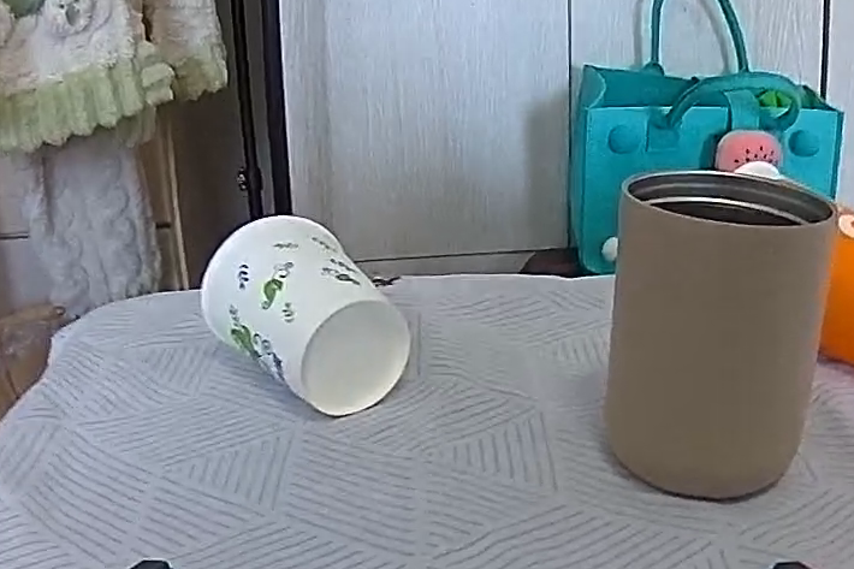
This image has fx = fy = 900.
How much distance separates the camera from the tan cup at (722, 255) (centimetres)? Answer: 26.9 centimetres.
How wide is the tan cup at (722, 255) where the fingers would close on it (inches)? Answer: 2.8 inches.
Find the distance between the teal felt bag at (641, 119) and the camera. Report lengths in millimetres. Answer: 894 millimetres.
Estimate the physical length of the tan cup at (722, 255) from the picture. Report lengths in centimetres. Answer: 11.8 centimetres.
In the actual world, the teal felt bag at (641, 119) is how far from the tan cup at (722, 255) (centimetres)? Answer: 66.9 centimetres.
